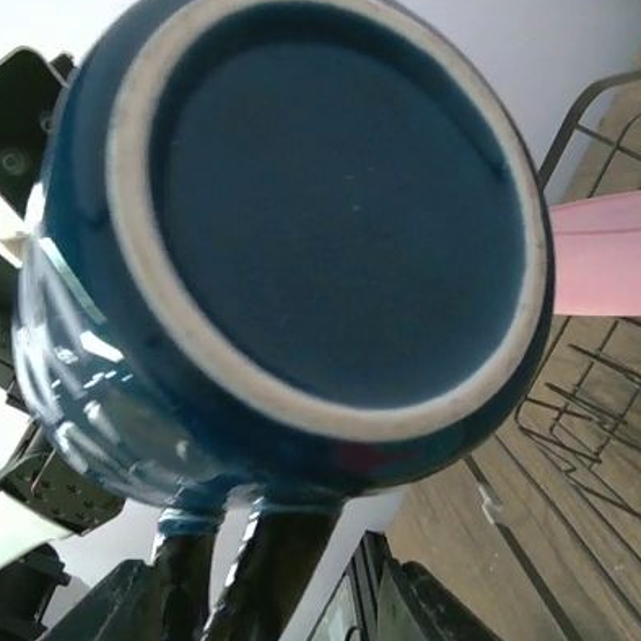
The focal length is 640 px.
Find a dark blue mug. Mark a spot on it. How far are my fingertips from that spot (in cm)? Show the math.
Where the fingertips would meet: pixel (270, 596), depth ≈ 9.5 cm
Dark blue mug: pixel (287, 285), depth ≈ 8.5 cm
Forward = object depth − fingertip depth = 8.5 − 9.5 = -1.0 cm
Right of the fingertips ≈ 0.2 cm
Down from the fingertips ≈ -4.5 cm
Straight-line distance = √(forward² + right² + down²) = √((-1.0)² + 0.2² + (-4.5)²) = 4.6 cm
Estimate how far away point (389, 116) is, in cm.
9.7
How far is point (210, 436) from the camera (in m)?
0.08
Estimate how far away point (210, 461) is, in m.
0.08
